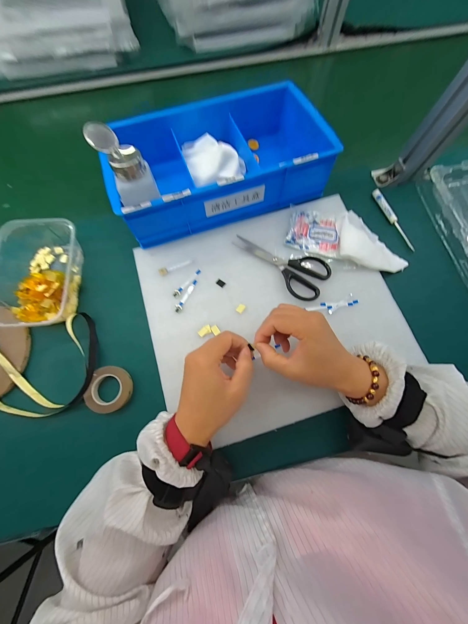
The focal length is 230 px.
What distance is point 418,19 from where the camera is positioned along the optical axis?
18.57 inches

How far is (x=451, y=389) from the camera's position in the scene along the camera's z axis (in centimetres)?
26.2

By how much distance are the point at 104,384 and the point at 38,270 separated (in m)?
0.22

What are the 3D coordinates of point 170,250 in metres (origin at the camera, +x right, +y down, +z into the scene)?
(-0.107, -0.105, 0.389)

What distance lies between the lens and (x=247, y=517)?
247 millimetres

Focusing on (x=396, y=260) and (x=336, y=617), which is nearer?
(x=336, y=617)

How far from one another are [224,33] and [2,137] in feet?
1.96

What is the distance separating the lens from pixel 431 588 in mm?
159

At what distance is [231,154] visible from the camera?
0.38 meters

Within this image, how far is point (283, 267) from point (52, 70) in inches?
27.98

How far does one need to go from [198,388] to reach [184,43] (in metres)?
0.81

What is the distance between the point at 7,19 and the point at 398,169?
869 mm

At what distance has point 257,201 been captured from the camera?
1.269 ft

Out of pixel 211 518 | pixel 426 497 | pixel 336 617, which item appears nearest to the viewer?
pixel 336 617

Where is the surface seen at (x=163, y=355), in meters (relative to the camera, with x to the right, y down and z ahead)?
(-0.104, 0.064, 0.339)

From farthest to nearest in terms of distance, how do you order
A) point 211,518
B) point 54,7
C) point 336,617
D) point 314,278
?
point 54,7
point 314,278
point 211,518
point 336,617

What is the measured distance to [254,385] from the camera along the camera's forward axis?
13.97 inches

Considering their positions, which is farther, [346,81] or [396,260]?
[346,81]

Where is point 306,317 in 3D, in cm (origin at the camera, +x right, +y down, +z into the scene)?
(8.1, 0.6, 25.8)

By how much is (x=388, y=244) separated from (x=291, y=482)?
417mm

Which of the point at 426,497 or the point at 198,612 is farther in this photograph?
the point at 426,497

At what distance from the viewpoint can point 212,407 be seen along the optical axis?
0.25m

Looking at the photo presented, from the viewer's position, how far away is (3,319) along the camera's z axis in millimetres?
331
